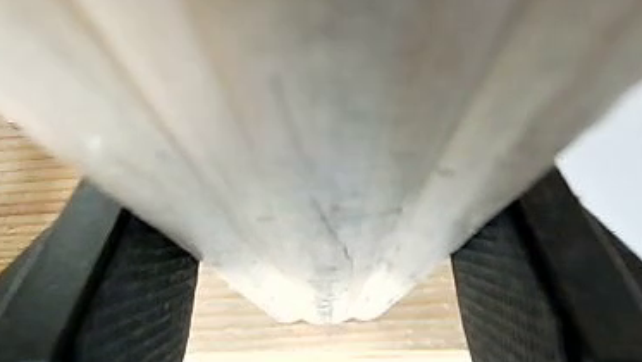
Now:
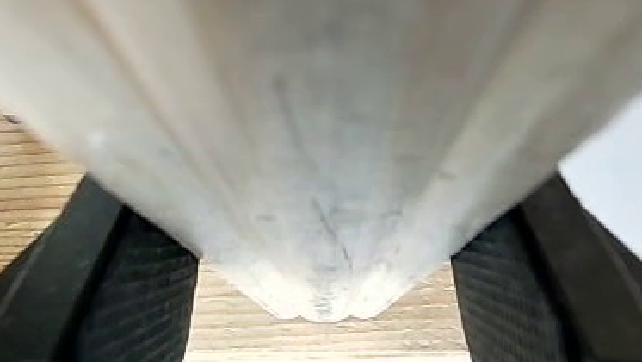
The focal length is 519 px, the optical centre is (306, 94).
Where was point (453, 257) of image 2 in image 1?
on the gripper
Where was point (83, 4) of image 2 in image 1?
moved
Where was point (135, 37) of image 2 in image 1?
moved
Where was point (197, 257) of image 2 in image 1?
on the gripper
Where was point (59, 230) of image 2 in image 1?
on the gripper
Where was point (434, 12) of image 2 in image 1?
moved
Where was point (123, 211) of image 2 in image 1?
on the gripper
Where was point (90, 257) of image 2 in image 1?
on the gripper
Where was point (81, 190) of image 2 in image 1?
on the gripper
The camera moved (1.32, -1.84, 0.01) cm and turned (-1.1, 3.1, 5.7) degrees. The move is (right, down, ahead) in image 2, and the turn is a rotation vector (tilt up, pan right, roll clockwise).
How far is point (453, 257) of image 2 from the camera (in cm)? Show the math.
Match in image 1: it moves with the camera, so can't triangulate
Depth by eye ≈ 8.5 cm
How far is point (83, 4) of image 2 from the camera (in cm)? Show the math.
Match in image 1: it moved, so can't triangulate
Depth by eye ≈ 4.3 cm
